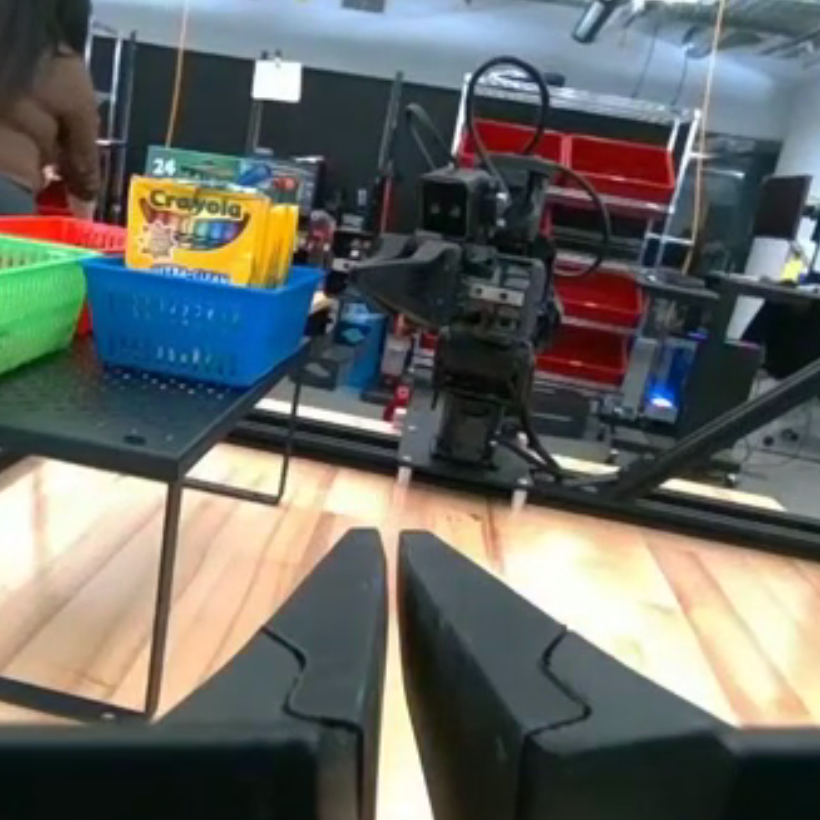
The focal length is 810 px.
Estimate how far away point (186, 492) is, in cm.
65.1
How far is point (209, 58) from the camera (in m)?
4.371
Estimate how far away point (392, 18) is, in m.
4.249
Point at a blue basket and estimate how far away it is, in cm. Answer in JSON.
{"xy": [181, 327], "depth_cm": 43.6}
